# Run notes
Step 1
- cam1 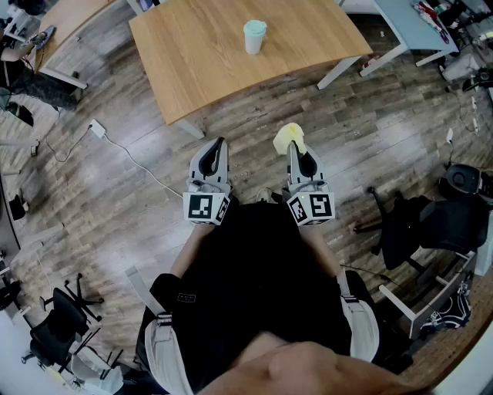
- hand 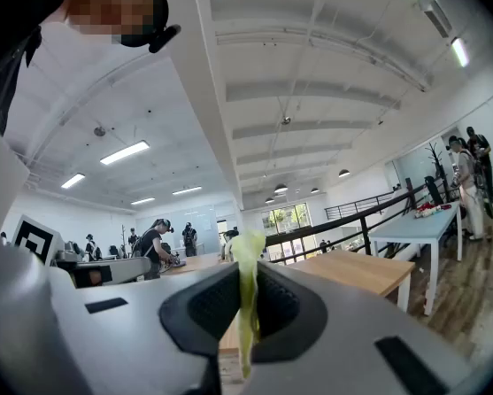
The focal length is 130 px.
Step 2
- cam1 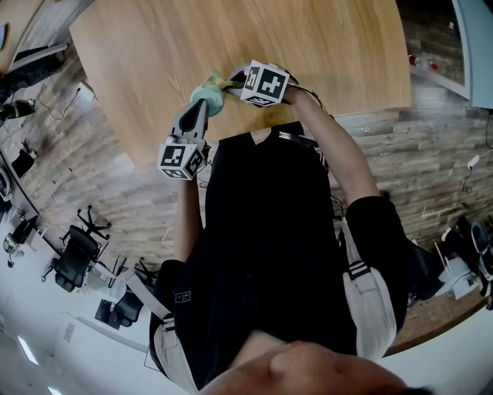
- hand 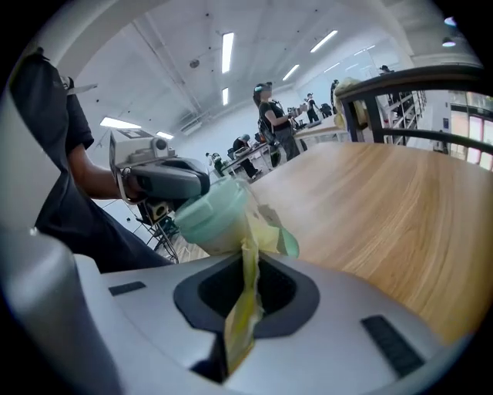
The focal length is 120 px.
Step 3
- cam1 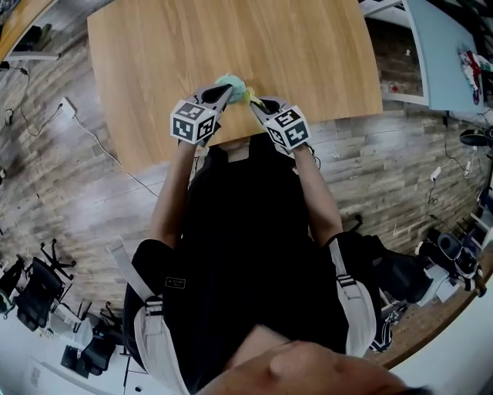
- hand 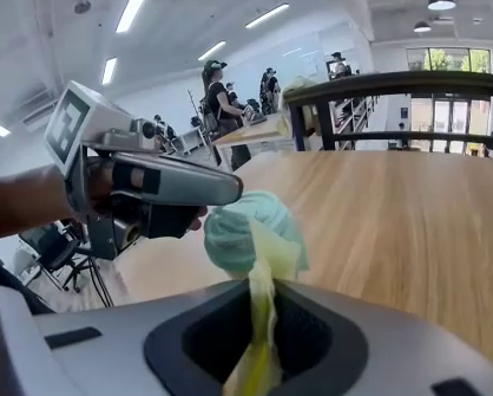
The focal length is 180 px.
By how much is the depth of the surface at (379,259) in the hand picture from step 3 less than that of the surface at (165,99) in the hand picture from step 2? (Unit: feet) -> 6.5 feet
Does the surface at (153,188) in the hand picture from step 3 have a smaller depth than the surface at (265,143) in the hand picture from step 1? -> yep
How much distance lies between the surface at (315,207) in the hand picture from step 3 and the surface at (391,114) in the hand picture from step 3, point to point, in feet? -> 20.3 feet
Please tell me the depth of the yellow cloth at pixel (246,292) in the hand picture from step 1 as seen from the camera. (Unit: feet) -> 0.3 feet
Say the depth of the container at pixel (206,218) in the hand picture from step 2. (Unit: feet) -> 0.3 feet
